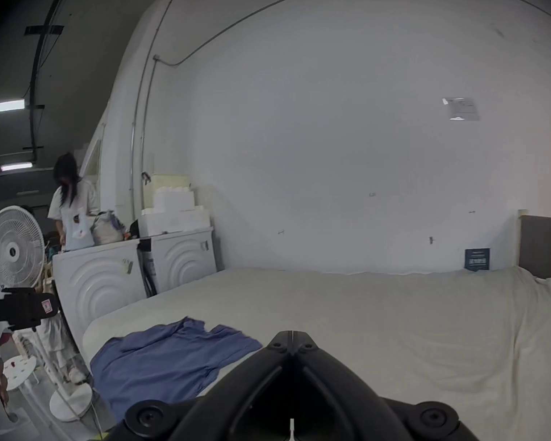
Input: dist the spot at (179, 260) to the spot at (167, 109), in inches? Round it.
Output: I'd say 79 inches.
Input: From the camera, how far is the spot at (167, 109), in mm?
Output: The spot at (167, 109) sits about 2176 millimeters away.
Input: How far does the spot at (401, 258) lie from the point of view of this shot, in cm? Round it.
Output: Estimated at 104 centimeters.
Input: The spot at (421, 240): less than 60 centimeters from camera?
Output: no
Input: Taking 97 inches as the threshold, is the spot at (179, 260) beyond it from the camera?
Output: no
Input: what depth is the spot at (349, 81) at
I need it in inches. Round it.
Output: It's about 45 inches away.
